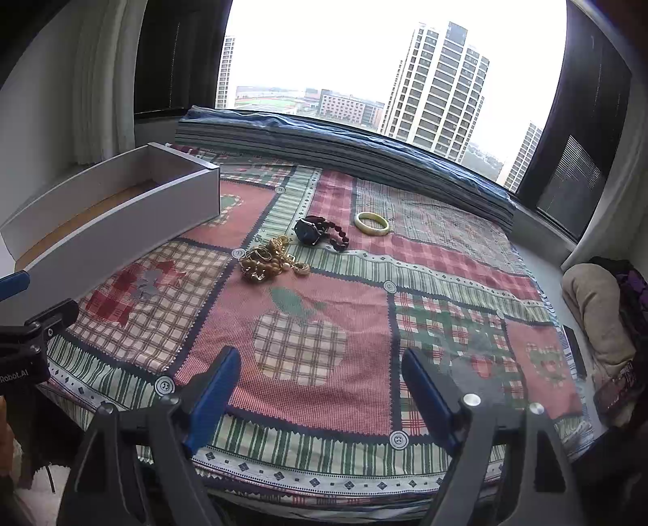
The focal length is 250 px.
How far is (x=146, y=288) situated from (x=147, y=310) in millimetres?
42

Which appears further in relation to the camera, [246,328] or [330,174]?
[330,174]

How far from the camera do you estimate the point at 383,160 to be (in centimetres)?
66.1

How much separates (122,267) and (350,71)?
863 mm

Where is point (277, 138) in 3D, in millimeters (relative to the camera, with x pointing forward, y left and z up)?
(652, 128, 425)

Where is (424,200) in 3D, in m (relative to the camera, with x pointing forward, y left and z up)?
(0.667, -0.310, 0.236)

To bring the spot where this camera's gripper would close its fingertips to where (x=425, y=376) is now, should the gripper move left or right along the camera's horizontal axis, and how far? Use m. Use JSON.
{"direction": "right", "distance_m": 0.041}

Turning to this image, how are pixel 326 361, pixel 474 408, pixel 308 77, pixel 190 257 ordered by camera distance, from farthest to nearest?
pixel 308 77
pixel 190 257
pixel 326 361
pixel 474 408

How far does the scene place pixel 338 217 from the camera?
1.691ft

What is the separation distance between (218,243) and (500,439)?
0.421 m

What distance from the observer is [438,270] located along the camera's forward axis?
1.472ft

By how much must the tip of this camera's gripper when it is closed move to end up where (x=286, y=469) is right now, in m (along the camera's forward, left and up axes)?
(0.050, 0.032, -0.139)

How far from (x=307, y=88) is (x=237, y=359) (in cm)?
90.4

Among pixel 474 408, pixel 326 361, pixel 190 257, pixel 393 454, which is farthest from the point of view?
pixel 190 257

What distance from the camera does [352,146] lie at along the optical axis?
0.650 metres

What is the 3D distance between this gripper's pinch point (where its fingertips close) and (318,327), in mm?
184

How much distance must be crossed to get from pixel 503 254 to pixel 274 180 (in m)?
0.669

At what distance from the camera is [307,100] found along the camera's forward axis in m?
0.705

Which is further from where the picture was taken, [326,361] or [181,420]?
[326,361]

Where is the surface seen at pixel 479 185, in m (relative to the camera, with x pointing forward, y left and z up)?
(0.661, -0.531, 0.316)

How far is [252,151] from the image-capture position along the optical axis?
673 millimetres

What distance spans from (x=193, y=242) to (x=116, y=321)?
186 millimetres

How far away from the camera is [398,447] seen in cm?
21.1

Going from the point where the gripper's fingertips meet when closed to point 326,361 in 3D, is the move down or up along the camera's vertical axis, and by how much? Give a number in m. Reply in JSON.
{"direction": "down", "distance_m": 0.058}

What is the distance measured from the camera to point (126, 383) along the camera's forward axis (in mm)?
188

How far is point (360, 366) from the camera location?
11.03 inches

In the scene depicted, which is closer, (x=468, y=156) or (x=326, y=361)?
(x=326, y=361)
